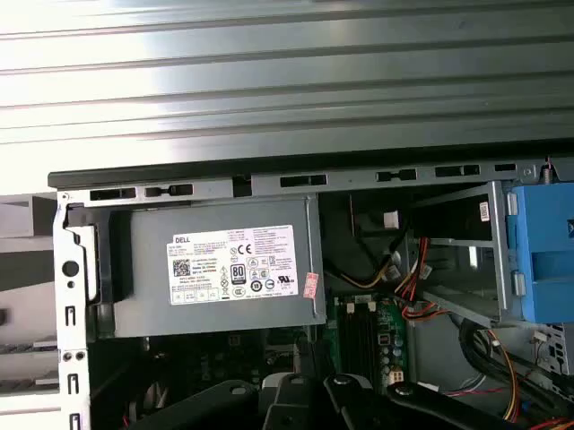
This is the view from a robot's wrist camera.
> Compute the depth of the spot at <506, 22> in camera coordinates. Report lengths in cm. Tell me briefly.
The depth of the spot at <506, 22> is 38.6 cm.
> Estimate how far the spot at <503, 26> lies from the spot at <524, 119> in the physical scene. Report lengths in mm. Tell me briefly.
The estimated distance from the spot at <503, 26> to the spot at <524, 119> is 106 mm.
